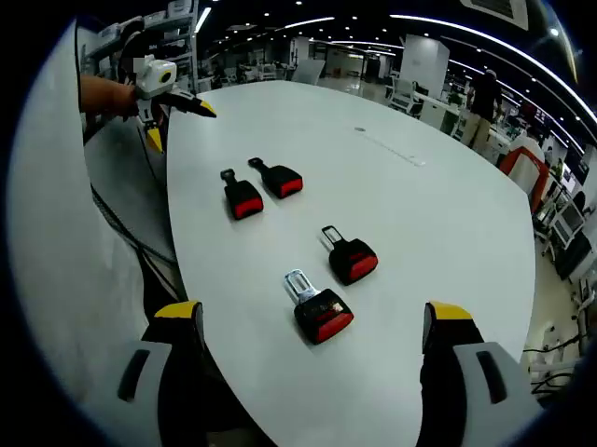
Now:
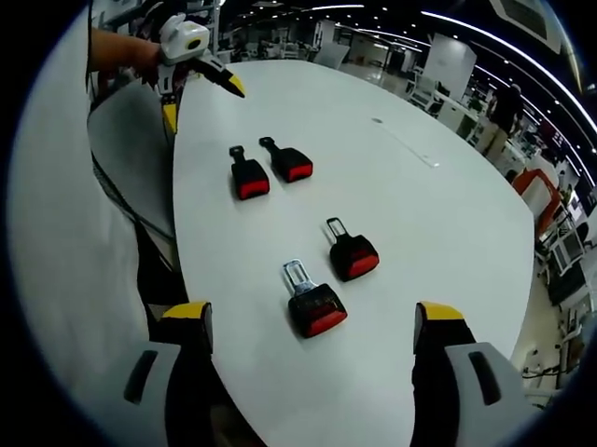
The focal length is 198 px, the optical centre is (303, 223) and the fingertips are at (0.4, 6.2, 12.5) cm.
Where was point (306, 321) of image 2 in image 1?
[314, 328]
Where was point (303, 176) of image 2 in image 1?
[294, 191]
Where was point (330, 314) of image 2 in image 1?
[336, 317]
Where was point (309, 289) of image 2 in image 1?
[312, 295]
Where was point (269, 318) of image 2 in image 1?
[275, 328]
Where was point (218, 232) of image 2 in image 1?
[218, 252]
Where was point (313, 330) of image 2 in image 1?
[321, 334]
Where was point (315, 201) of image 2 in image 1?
[309, 213]
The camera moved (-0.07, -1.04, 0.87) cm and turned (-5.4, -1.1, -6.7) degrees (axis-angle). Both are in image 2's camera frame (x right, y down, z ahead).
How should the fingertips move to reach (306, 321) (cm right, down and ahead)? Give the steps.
In image 1: (314, 328)
Lens distortion: small
Corrected for the turn = (314, 328) rotated by (5.4, 1.1, 6.7) degrees = (307, 306)
Parallax in y = 306 - 321 = -15 px
Pixels from centre = 306 - 223 = 83 px
Depth = (focal length * move down - pixels from centre * move ahead) / parallax = (198 * (-1.04) - 83 * 0.87) / (-15) = (-205.92 - 72.21) / (-15) = -278.13 / (-15) = 18.5 cm
Right of the camera ~ 0.3 cm
Down from the camera ~ 10.1 cm
Offset = (right, down, depth) - fingertips = (0.3, 10.1, 18.5) - (0.4, 6.2, 12.5) = (-0.1, 3.9, 6.0) cm
Is that point where the fingertips would close? no
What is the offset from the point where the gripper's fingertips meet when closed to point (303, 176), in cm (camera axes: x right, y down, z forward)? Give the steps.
In image 1: (294, 191)
Lens distortion: small
Corrected for the turn = (294, 191) rotated by (5.4, 1.1, 6.7) degrees = (303, 171)
Parallax in y = 171 - 176 = -5 px, too small to triangulate
Depth ~ 33.8 cm
Right of the camera = (x - centre x) * depth / focal length = (303 - 303) * 33.8 / 198 = 0.0 cm
Down from the camera = (y - centre y) * depth / focal length = (176 - 223) * 33.8 / 198 = -8.0 cm
Offset = (right, down, depth) - fingertips = (0.0, -8.0, 33.8) - (0.4, 6.2, 12.5) = (-0.4, -14.2, 21.3) cm
Is that point where the fingertips would close? no
